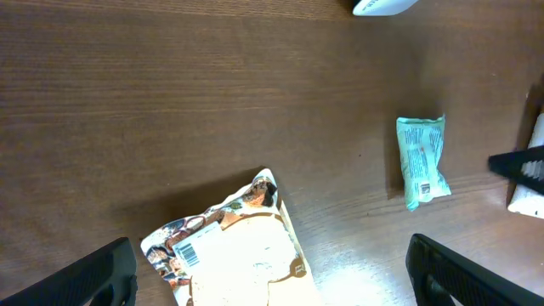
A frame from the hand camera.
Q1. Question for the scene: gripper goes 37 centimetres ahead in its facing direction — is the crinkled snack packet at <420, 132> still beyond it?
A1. no

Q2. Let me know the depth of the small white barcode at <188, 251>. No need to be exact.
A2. about 27 centimetres

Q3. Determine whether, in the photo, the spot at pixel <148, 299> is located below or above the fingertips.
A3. below

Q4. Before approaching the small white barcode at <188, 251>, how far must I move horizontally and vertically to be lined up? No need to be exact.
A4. left by 8 centimetres; down by 13 centimetres

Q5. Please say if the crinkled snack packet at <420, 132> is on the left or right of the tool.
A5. right

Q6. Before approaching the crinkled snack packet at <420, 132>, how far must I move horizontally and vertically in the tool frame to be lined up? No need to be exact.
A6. right by 20 centimetres; down by 7 centimetres

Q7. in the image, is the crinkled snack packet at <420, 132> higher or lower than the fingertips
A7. higher

